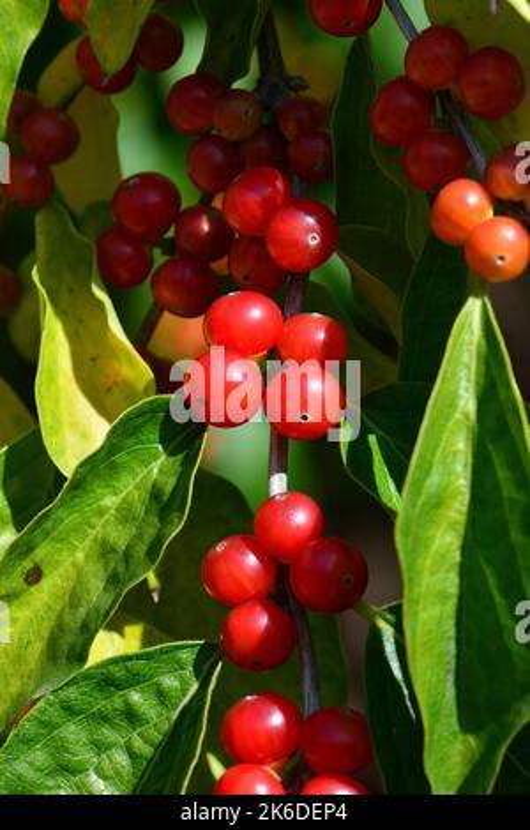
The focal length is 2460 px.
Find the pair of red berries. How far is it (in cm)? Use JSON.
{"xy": [287, 737], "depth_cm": 22.0}
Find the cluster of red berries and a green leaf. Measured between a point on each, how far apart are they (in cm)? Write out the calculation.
Cluster of red berries: pixel (276, 643), depth ≈ 22.3 cm
Green leaf: pixel (78, 348), depth ≈ 24.9 cm
Offset in the image plane ≈ 3.4 cm
Depth offset = 24.9 − 22.3 = 2.6 cm
Straight-line distance = √(offset in the image plane² + depth offset²) = √(3.4² + 2.6²) = 4.3 cm
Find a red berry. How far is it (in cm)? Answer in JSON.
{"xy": [262, 730], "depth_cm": 22.1}
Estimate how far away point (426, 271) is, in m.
0.24
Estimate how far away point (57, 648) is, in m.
0.23
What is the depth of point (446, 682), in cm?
20.7
